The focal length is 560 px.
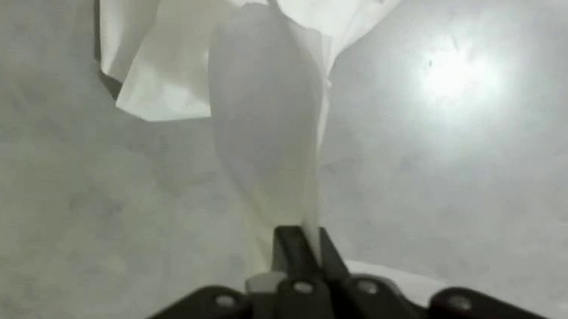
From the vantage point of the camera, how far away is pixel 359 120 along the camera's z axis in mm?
443

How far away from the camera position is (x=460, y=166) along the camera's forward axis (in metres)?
0.465

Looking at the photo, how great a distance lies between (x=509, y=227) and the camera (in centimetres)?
49.5

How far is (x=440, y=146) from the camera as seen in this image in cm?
45.6

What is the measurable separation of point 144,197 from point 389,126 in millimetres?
208

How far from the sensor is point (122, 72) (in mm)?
401

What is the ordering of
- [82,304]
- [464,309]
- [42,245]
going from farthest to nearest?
1. [82,304]
2. [42,245]
3. [464,309]

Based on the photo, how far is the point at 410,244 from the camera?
0.498 m

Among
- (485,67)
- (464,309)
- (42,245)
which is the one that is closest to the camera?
(464,309)

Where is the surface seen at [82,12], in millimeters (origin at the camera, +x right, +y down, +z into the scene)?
(-146, -107, 395)

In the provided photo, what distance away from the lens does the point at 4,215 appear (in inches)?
18.56

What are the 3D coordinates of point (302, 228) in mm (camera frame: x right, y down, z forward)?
(5, 21, 166)

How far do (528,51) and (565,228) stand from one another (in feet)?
0.535

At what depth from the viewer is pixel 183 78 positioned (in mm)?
379

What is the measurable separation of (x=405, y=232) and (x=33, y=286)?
35.1cm

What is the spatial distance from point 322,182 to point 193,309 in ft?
1.175

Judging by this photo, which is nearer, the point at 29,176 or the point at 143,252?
the point at 29,176

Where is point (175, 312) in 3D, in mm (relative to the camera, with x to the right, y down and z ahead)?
(-22, 32, 111)

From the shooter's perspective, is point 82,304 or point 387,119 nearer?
point 387,119

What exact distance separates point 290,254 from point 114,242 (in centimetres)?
37.6

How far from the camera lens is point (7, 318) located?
1.726ft

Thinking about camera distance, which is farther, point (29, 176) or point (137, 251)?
point (137, 251)

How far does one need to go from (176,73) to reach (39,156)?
0.160 m
